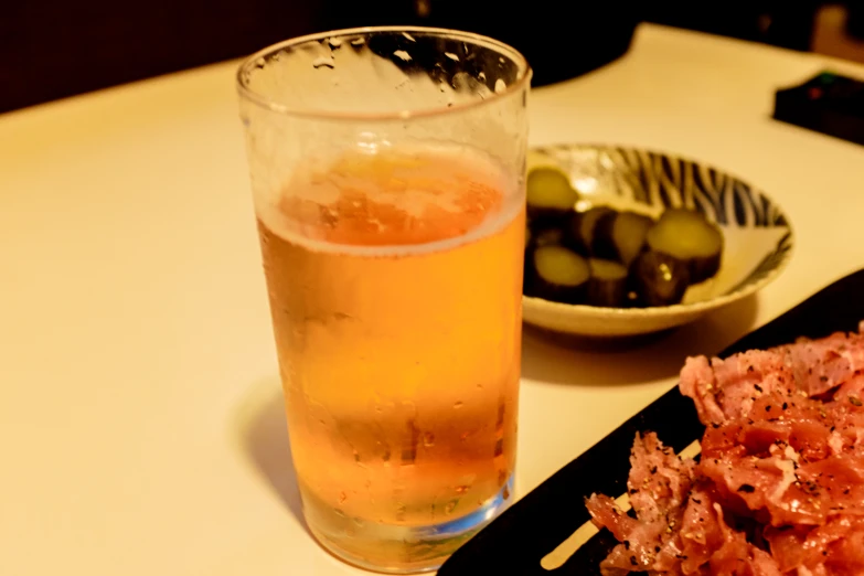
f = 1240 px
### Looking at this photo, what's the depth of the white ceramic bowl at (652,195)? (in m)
about 0.448 m

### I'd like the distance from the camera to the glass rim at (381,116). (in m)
about 0.260 m

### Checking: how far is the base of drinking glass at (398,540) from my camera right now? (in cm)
about 29.7 cm

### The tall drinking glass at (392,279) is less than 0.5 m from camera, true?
yes

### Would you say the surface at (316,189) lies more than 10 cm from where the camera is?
yes

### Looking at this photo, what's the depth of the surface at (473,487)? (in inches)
about 11.7 in

